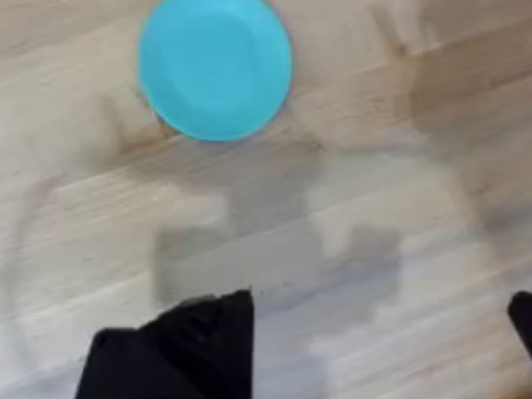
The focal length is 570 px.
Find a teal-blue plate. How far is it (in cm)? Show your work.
Location: (215, 58)
Endpoints: (138, 62), (291, 62)
Size in the image = 291 - 138 = 153 px
Real size: about 11.5 cm
Depth = focal length * real size / size in the image = 570 * 11.5 / 153 = 42.8 cm
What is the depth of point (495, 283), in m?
0.482
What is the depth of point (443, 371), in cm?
48.6
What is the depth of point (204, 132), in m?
0.433
